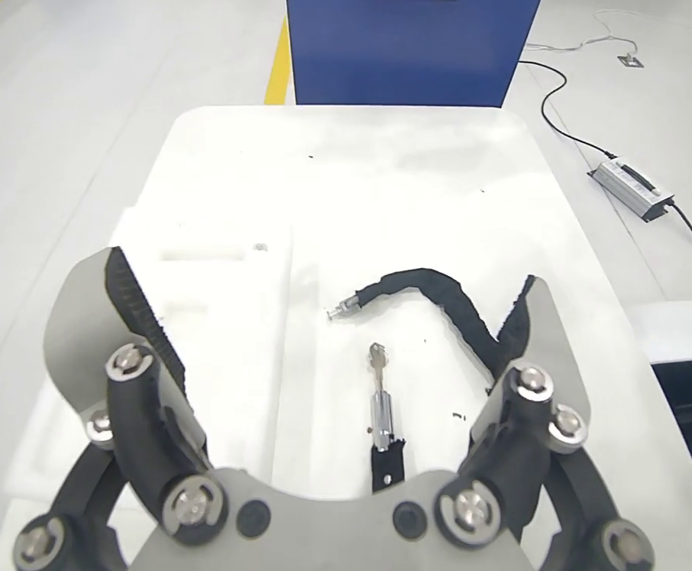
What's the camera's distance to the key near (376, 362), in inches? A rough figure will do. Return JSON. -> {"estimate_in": 14}
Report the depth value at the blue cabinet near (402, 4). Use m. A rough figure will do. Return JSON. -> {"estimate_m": 0.54}
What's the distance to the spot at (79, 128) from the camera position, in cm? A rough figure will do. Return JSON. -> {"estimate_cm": 151}
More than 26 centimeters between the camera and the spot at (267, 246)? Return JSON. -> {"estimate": true}
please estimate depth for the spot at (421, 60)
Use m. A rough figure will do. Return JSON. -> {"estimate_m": 0.61}
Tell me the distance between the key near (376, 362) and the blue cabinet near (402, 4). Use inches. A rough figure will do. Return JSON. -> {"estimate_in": 22}
